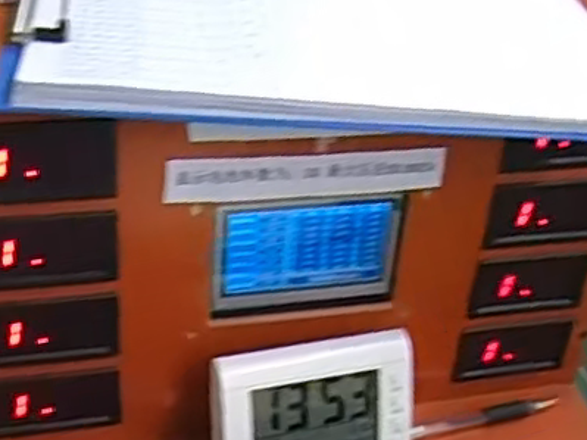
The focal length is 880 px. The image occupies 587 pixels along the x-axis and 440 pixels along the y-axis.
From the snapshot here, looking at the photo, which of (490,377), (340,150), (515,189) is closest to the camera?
(340,150)

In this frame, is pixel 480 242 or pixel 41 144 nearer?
pixel 41 144

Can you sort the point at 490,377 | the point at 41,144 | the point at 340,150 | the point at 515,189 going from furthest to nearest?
the point at 490,377 > the point at 515,189 > the point at 340,150 > the point at 41,144

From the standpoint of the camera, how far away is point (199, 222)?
0.46m

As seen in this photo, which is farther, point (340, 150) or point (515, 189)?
point (515, 189)

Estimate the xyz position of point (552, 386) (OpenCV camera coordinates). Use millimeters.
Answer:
(168, 108, 585)

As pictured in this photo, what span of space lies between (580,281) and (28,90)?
357 millimetres

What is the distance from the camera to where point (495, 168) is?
19.43 inches

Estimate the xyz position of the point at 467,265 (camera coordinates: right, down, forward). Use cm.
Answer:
(10.1, 2.7, 52.4)

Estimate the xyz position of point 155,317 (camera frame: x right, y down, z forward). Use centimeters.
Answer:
(-7.6, 5.3, 48.1)

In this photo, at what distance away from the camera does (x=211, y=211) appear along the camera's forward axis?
1.504ft

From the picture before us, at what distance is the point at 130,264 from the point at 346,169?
12.4 centimetres

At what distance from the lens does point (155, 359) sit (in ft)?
1.62

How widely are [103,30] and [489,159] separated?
21.7 cm

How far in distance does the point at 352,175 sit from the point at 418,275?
3.38 inches

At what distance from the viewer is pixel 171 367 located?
1.632ft

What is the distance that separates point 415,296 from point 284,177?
125 millimetres

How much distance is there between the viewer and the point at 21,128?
408 mm

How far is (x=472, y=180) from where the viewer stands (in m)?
0.49

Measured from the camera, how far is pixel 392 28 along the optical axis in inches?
18.54

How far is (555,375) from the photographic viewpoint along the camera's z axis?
0.59 m

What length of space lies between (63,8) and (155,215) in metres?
0.11

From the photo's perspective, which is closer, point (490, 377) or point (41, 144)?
point (41, 144)
